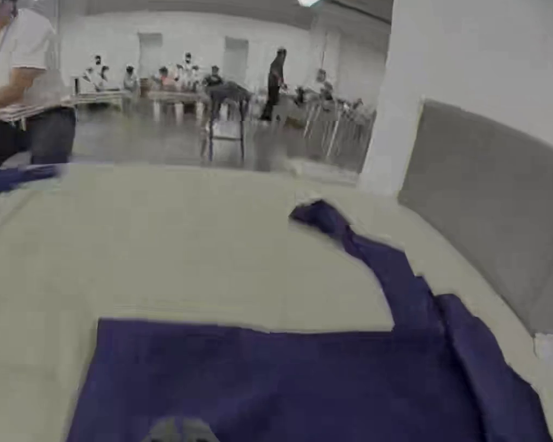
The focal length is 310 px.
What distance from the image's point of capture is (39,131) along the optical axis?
887 mm

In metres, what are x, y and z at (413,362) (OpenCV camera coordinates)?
(0.155, 0.137, 0.295)

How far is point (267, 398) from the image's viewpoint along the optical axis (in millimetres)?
208

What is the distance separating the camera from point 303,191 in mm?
879

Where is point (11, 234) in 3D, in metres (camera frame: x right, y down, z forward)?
(-0.431, -0.002, 0.383)

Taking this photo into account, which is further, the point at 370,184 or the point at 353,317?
the point at 370,184

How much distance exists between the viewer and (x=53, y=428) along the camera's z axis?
156mm

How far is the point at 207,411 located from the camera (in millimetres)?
183

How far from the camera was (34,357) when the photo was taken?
0.680ft

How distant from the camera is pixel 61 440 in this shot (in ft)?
0.48

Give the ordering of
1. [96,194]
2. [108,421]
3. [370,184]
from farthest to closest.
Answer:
[370,184] → [96,194] → [108,421]

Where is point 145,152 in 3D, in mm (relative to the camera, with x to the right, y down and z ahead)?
(-1318, -768, 3026)

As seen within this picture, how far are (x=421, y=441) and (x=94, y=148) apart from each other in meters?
3.68

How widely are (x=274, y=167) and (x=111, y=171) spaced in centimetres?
250.3

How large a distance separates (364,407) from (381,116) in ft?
4.83

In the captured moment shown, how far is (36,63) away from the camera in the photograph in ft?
2.64

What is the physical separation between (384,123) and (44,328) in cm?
153.4

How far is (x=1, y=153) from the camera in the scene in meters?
0.85

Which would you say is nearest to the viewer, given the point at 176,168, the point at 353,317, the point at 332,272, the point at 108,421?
the point at 108,421

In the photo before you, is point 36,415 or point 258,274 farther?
point 258,274

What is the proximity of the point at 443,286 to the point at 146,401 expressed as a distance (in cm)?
59.1

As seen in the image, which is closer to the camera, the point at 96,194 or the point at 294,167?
the point at 96,194

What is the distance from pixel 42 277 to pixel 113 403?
0.811 feet
